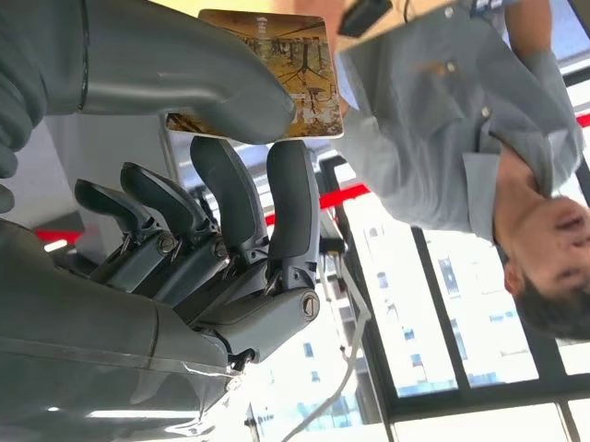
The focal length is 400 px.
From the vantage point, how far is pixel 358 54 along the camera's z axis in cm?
70.3

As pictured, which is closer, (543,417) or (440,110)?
(440,110)

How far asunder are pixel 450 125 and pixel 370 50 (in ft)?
0.649

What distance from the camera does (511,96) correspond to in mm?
669

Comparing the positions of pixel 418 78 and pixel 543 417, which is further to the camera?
pixel 543 417

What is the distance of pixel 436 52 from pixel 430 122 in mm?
138

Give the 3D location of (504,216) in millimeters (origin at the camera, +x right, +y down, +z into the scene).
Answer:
(325, -6, 625)

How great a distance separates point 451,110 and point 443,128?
0.031 meters

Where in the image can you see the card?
(278, 69)

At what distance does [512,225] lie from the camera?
0.615 metres

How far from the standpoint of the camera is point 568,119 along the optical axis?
668 millimetres

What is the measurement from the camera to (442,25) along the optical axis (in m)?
0.670

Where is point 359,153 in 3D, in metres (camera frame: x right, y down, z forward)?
(0.102, -0.109, 0.644)

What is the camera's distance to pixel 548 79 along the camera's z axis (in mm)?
699

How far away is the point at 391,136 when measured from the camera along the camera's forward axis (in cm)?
63.8

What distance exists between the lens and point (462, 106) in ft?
2.108

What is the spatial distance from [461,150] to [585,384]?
6.351ft
